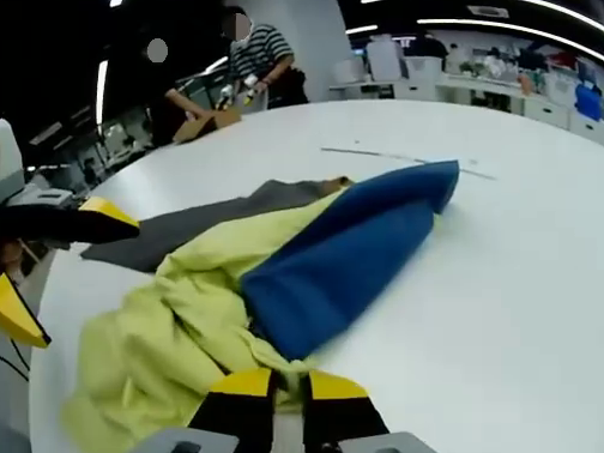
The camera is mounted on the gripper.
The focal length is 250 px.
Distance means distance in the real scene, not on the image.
What is the Euclidean distance between the spot at pixel (263, 358) and the spot at pixel (285, 355)? Reply in plain English.
Answer: Roughly 0.5 inches in a straight line.
What is the Euclidean distance between the spot at pixel (92, 273) and the spot at pixel (258, 248)? Reply in plain English.
Answer: Roughly 12.0 inches in a straight line.
What is the Euclidean distance between the spot at pixel (134, 332) and the spot at pixel (397, 95)? Reply in plain English.
Answer: Roughly 95.6 inches in a straight line.
